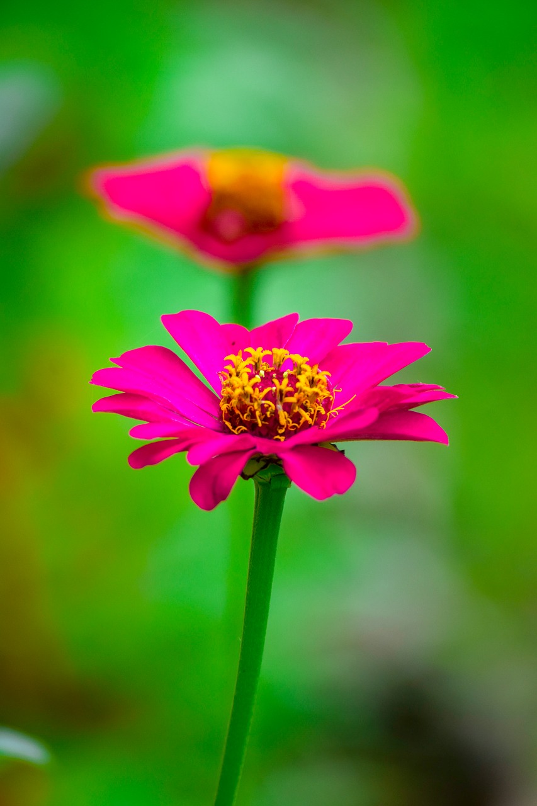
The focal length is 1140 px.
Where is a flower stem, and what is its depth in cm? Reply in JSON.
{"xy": [243, 295], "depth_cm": 24.2}
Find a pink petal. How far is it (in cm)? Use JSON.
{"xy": [347, 210], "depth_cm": 25.2}
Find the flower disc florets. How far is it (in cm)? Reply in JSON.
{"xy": [273, 393], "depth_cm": 17.3}
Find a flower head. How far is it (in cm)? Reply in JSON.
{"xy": [265, 400], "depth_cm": 17.2}
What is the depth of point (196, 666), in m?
0.301
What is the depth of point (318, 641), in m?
0.325
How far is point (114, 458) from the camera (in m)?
0.337
